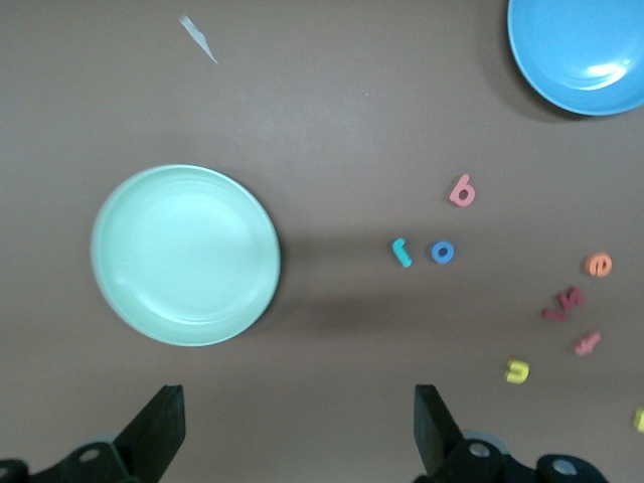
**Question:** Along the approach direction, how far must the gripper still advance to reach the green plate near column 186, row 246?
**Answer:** Still 27.3 centimetres.

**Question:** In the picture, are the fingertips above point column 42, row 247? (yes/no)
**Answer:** No.

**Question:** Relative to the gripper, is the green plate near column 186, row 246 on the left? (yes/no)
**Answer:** yes

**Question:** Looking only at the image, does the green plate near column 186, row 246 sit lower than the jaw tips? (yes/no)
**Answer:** No.

